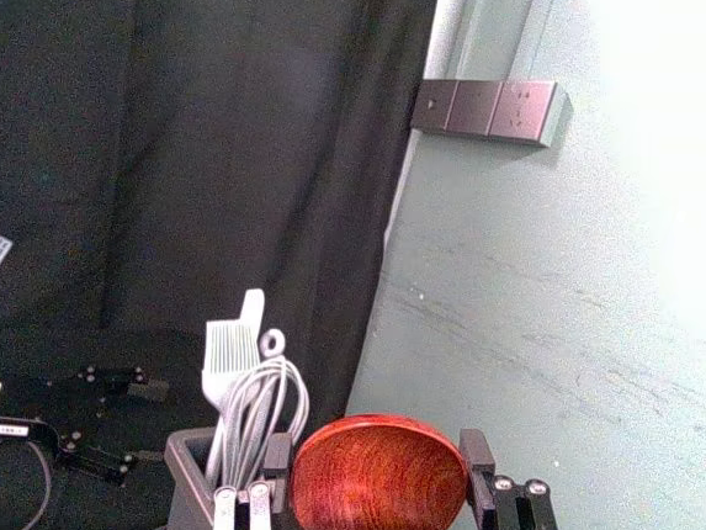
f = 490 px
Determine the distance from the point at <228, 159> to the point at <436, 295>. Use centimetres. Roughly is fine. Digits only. 43
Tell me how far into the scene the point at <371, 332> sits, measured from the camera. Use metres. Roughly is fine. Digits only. 0.99
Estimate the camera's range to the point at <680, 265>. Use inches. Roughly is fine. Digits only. 24
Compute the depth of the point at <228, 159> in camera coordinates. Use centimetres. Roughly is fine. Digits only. 82
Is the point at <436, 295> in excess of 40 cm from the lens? Yes
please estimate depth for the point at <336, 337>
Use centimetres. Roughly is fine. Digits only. 97
